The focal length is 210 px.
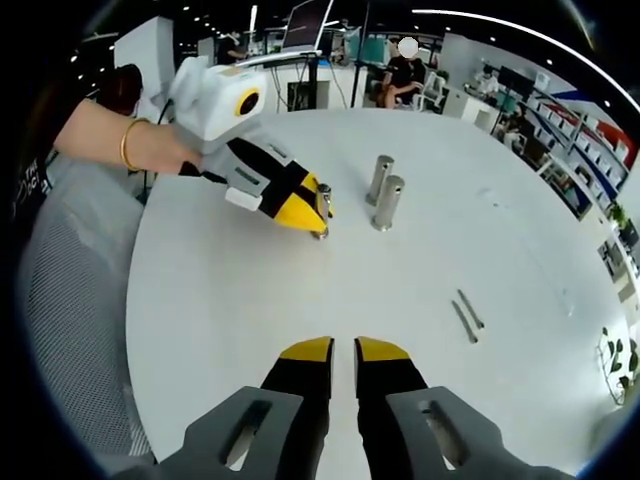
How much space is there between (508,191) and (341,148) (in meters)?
0.392

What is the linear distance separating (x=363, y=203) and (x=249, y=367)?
22.4cm

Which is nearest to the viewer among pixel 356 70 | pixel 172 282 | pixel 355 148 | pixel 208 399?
pixel 208 399

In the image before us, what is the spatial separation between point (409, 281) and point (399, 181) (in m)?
0.099

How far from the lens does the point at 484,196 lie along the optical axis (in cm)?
31.8

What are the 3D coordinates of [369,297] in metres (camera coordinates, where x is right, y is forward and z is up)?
(0.033, 0.188, -0.048)

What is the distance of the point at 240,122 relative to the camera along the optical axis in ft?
0.485

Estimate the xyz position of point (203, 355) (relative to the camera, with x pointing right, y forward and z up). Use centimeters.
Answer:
(-11.1, 13.9, -9.5)

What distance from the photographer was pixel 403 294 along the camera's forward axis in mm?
192

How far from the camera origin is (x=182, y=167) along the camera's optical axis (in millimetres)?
164

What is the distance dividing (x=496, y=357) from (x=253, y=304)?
250 mm

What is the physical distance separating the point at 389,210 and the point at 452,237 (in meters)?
0.102

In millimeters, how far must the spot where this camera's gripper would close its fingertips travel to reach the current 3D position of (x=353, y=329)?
46

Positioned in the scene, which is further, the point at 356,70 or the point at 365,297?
the point at 356,70

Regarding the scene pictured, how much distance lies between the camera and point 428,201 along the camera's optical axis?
11.18 inches

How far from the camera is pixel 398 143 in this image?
402mm

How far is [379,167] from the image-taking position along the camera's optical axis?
227mm

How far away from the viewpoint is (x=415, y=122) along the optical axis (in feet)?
1.730

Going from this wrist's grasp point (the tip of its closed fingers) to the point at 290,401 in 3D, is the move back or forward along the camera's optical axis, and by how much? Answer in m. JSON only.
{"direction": "back", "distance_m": 0.068}

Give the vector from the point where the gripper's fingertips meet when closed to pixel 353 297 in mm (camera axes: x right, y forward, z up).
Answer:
(14, 62, 14)

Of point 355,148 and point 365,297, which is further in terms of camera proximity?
point 355,148

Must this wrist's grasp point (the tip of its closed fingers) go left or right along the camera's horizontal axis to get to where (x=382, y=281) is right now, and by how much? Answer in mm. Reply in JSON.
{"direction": "right", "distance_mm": 44}

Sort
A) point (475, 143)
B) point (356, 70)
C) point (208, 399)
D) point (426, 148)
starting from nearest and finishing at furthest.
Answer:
point (208, 399) → point (426, 148) → point (475, 143) → point (356, 70)

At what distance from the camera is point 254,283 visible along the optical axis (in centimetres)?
18.8

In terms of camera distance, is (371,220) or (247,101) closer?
(247,101)

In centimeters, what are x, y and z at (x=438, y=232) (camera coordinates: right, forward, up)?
(13.3, 24.6, 1.6)

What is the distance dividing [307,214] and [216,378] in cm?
16.4
